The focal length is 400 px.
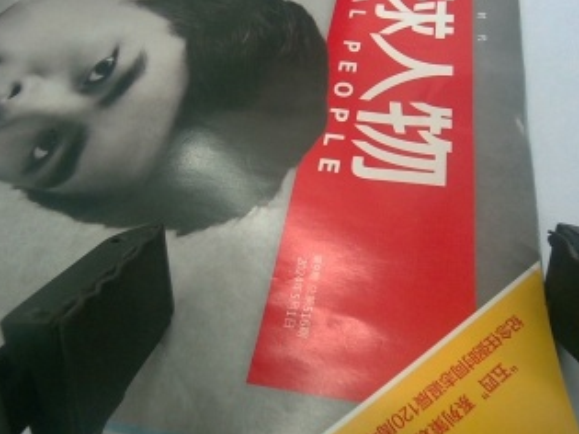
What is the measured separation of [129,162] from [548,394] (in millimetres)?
119

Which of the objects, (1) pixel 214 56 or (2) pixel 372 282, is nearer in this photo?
(2) pixel 372 282

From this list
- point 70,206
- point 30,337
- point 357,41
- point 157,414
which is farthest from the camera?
point 357,41

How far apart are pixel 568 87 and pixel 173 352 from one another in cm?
14.0

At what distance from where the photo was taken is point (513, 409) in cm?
7.3

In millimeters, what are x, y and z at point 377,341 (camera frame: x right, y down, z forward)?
(19, 26, 83)

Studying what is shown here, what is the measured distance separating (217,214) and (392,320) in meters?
0.05

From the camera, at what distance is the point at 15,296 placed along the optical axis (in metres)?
0.10

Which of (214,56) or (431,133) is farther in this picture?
(214,56)

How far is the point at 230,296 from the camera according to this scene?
99 mm

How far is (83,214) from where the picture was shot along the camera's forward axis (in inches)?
4.46

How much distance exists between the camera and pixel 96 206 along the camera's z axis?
114 millimetres

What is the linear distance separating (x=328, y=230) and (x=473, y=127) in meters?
0.06

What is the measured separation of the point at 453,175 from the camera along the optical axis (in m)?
0.11

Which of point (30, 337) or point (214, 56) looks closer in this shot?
point (30, 337)

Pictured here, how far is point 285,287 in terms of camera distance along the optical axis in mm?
99

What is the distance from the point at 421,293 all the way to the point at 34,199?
0.11 metres

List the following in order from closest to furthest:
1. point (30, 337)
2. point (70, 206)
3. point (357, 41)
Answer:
point (30, 337) → point (70, 206) → point (357, 41)

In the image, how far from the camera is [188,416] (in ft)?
0.26

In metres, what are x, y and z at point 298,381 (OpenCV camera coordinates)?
(0.002, 0.033, 0.080)

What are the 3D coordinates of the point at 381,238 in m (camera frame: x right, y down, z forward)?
(0.024, 0.006, 0.103)

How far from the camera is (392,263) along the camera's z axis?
99mm

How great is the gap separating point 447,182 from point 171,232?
7.6 cm
